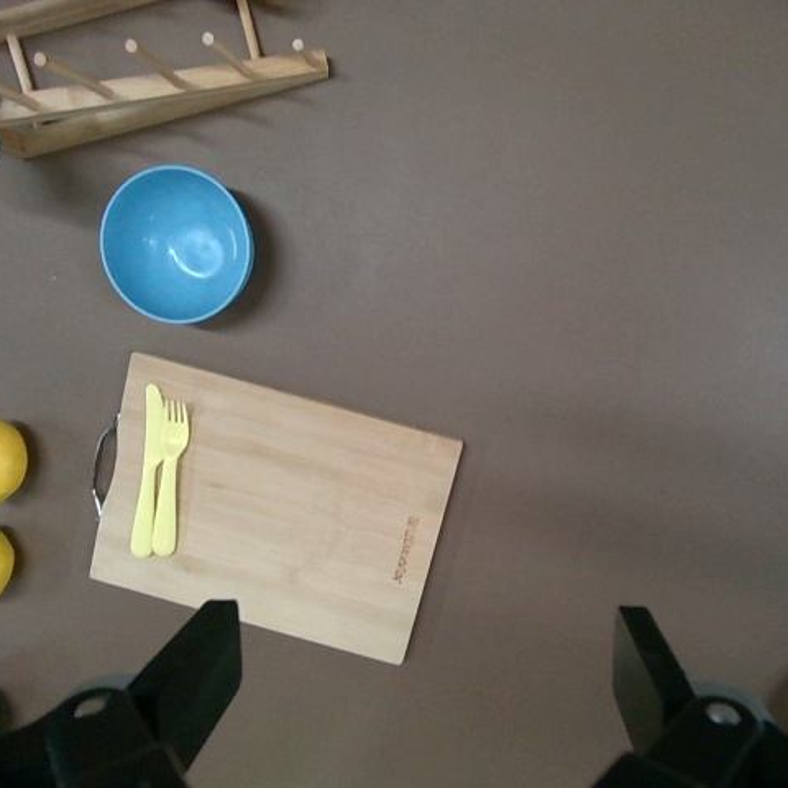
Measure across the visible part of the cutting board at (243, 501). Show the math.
Real size ≈ 32.4 cm
Opposite edges: (116, 466), (432, 554)
Apparent size = sqrt((432 - 116)^2 + (554 - 466)^2) = 328 px
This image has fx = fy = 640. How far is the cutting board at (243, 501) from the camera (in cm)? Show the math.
Distance from the camera = focal length * real size / apparent size = 640 * 32.4 / 328 = 63.2 cm
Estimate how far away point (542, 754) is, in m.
0.66
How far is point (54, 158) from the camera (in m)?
0.60
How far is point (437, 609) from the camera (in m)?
0.64
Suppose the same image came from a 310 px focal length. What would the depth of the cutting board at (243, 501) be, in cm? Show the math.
Distance from the camera = focal length * real size / apparent size = 310 * 32.4 / 328 = 30.6 cm
